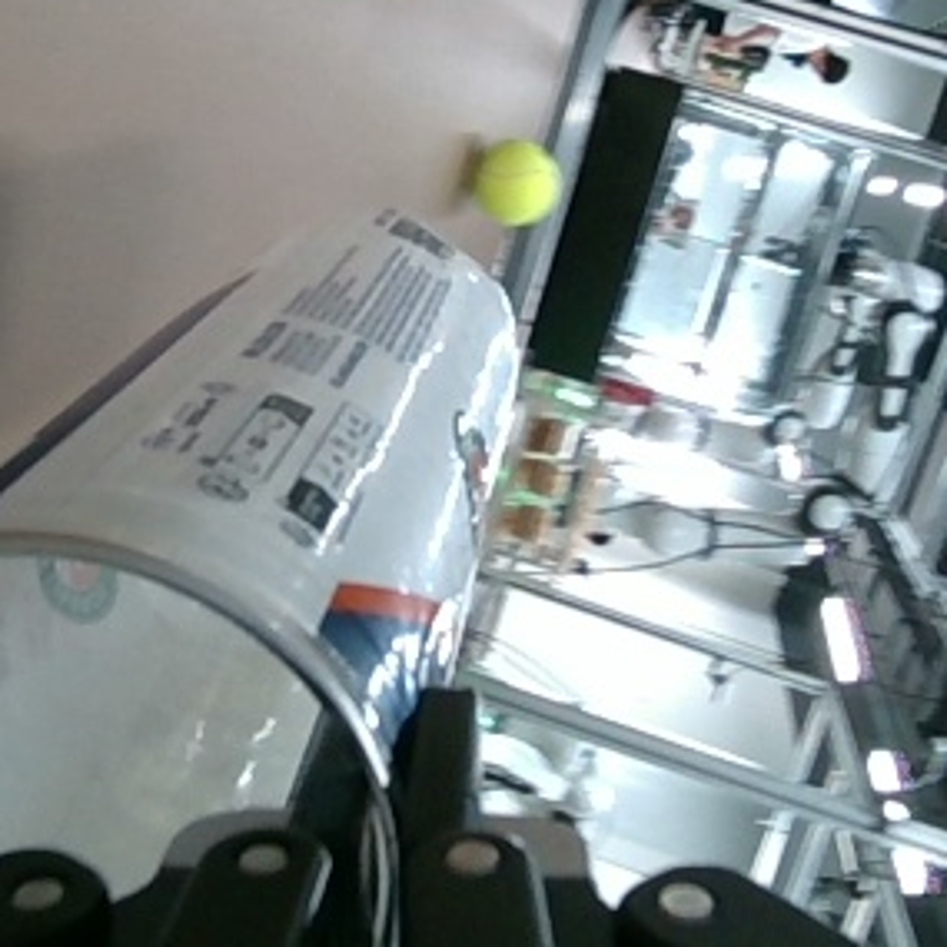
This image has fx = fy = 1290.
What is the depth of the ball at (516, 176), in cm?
101.0
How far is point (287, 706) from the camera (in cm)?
20.7
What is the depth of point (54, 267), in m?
0.349
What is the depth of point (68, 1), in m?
0.311
